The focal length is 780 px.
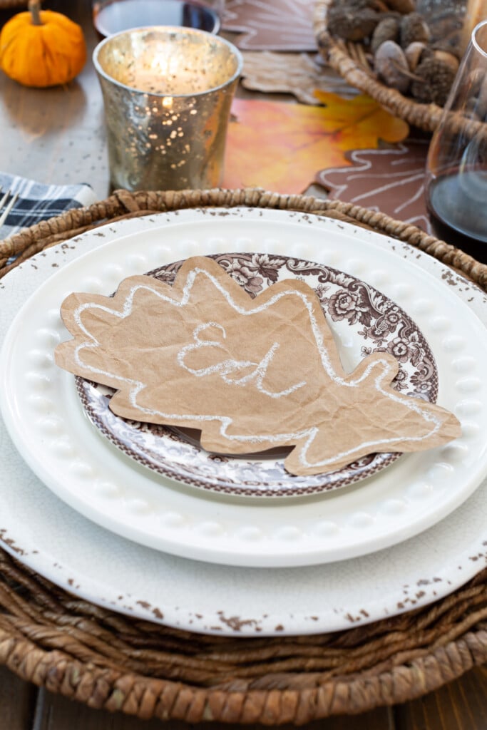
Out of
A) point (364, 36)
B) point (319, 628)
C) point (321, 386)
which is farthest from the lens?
point (364, 36)

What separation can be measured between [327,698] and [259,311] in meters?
0.25

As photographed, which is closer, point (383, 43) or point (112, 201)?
point (112, 201)

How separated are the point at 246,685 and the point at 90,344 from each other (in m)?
0.22

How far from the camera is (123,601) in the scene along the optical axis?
376 millimetres

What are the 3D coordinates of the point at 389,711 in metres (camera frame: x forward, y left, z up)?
(0.43, -0.08, -0.19)

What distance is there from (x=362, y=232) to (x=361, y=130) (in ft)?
1.46

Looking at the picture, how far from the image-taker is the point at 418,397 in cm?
47

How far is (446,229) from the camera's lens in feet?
2.25

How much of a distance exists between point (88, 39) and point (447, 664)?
1.06 meters

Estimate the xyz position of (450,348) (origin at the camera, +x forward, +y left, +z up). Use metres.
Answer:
(0.51, -0.14, 0.01)

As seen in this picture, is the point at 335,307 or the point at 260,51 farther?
the point at 260,51

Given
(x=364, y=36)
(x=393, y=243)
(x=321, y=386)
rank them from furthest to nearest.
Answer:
(x=364, y=36) → (x=393, y=243) → (x=321, y=386)

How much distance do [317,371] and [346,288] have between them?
0.31 ft

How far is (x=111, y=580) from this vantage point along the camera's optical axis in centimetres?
39

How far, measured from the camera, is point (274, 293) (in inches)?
21.0

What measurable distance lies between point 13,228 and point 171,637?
0.45 meters

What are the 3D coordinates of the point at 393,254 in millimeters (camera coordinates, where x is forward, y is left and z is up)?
(573, -110, 81)

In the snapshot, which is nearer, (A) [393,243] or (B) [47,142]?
(A) [393,243]

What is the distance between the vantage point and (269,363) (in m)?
0.48

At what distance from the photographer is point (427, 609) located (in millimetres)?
417

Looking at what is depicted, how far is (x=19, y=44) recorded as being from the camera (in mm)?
1014

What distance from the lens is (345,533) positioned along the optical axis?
0.40 m
